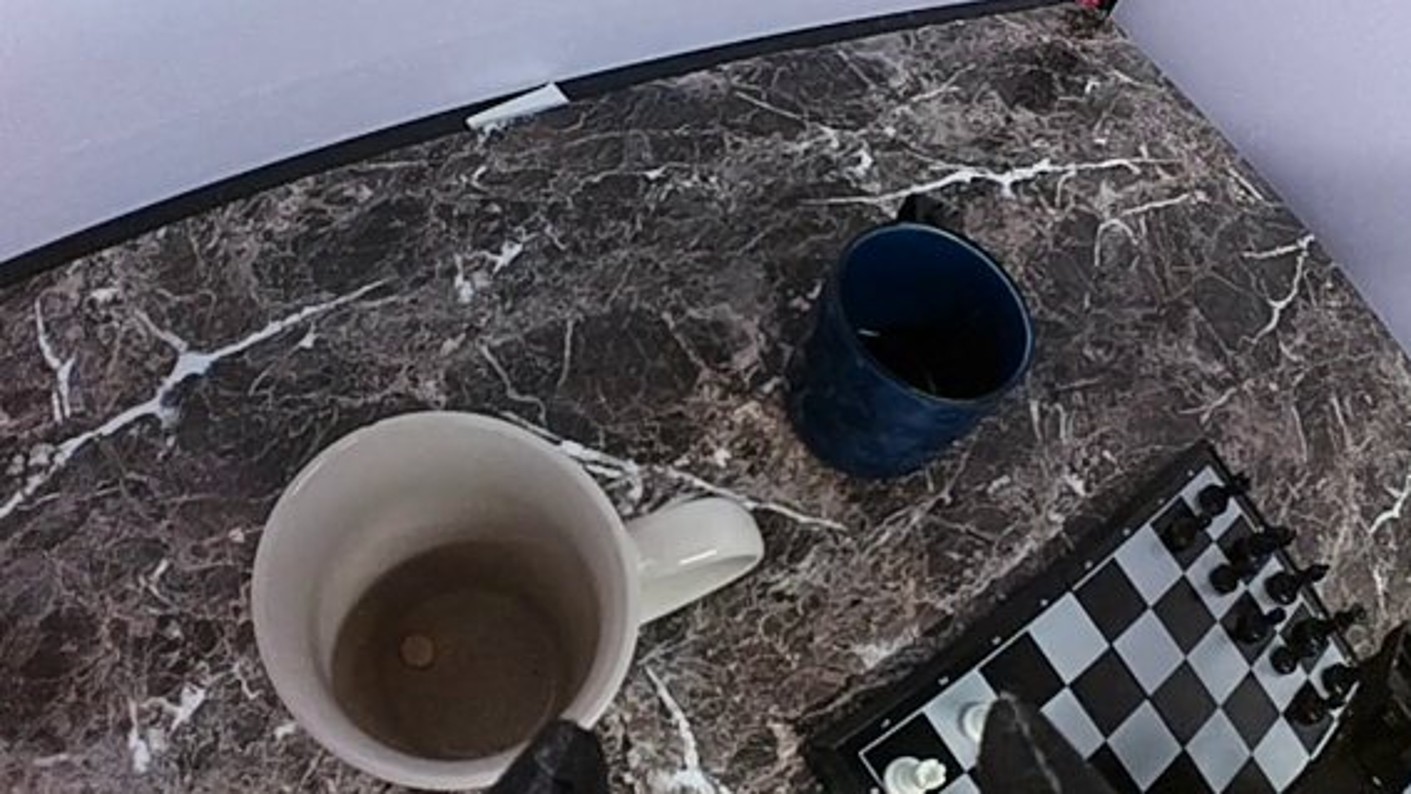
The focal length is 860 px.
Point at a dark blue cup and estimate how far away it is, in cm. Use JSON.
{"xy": [922, 342], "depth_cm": 40.2}
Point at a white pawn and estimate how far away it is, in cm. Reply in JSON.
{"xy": [909, 777], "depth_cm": 28.8}
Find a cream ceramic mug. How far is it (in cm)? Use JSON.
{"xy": [451, 591], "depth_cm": 29.0}
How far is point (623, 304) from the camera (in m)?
0.402
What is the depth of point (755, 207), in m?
0.459
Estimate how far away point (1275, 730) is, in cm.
33.7
